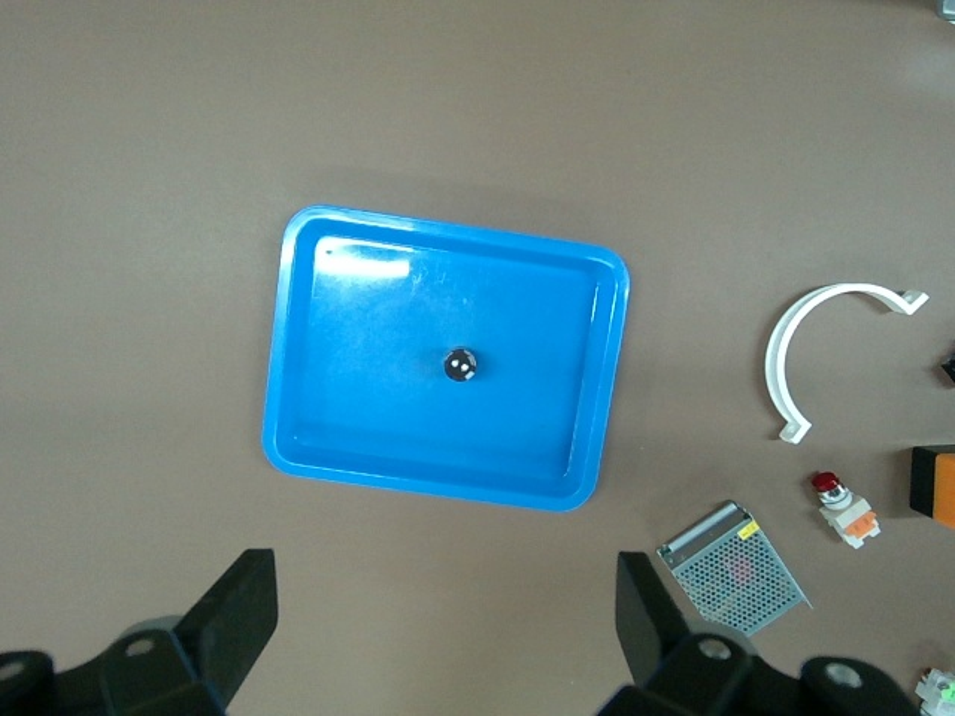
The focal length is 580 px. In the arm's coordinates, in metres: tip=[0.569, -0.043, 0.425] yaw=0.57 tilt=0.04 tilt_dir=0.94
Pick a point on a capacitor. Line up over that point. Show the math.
Capacitor: at (461, 366)
Spot straight below the gripper: (459, 393)
Offset right in the image ~ 0.003 m
Offset up in the image ~ 0.033 m
Image right, in the arm's axes = (cos(yaw), sin(yaw)) = (cos(0.57), sin(0.57)) = (0.842, 0.540)
Image up, in the arm's axes = (-sin(yaw), cos(yaw)) = (-0.540, 0.842)
Move = offset right * image right + offset up * image up = 0.003 * (0.842, 0.540) + 0.033 * (-0.540, 0.842) = (-0.015, 0.029) m
Target = tip + move = (0.569, -0.043) + (-0.015, 0.029) = (0.554, -0.014) m
Distance to move = sqrt((-0.015)**2 + 0.029**2) = 0.033 m
Lined up to begin with (within 0.02 m)? 0.033 >= 0.02, so no
